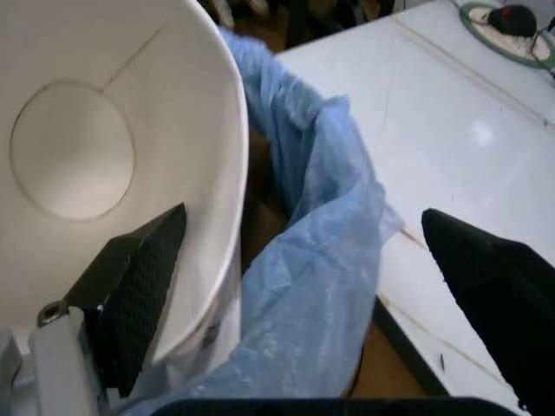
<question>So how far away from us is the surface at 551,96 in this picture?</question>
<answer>0.511 m</answer>
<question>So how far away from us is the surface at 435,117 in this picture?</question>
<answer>0.427 m</answer>
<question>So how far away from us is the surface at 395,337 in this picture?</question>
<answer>0.263 m</answer>
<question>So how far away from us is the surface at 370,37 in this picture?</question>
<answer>0.517 m</answer>
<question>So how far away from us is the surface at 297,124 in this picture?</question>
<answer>0.229 m</answer>
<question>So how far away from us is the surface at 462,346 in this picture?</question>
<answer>0.259 m</answer>
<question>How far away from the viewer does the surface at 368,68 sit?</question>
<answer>0.465 m</answer>
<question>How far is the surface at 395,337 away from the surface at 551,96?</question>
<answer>0.528 m</answer>
